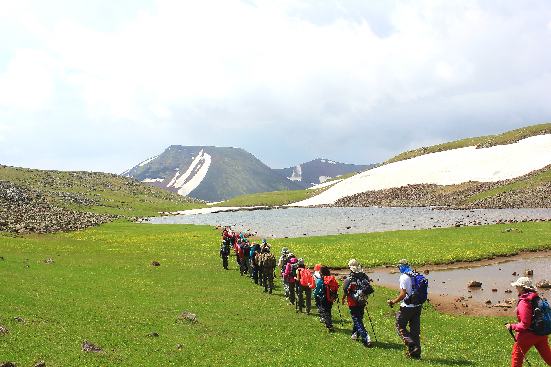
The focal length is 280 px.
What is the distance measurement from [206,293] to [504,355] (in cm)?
1419

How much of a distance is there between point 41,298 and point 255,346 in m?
9.00

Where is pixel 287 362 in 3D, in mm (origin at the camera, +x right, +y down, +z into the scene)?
(380, 5812, 9227)

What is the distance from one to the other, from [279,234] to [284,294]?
104 feet

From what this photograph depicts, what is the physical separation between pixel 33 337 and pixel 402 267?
1184 centimetres

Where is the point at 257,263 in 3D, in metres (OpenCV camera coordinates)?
(-1.30, 5.63, 20.14)

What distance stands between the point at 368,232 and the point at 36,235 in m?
46.1

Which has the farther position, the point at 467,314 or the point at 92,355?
the point at 467,314

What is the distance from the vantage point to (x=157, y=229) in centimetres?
5912

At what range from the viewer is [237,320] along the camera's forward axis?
1321 centimetres

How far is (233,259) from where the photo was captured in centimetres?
3144

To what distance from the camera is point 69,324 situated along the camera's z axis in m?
10.0

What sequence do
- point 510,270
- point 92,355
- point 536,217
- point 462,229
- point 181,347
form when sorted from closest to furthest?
point 92,355 → point 181,347 → point 510,270 → point 462,229 → point 536,217

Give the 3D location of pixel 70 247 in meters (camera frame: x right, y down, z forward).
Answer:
(-22.07, 6.85, 30.62)

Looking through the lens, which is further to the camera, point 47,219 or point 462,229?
point 47,219

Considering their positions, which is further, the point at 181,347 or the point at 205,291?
the point at 205,291

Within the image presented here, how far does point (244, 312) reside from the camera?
14.5m

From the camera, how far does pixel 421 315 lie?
15219mm

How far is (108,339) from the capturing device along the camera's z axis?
962 centimetres

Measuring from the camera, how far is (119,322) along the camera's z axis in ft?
36.5

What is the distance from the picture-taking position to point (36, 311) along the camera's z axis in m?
10.4

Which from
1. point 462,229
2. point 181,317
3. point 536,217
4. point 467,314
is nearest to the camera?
point 181,317

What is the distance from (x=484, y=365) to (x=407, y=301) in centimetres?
273
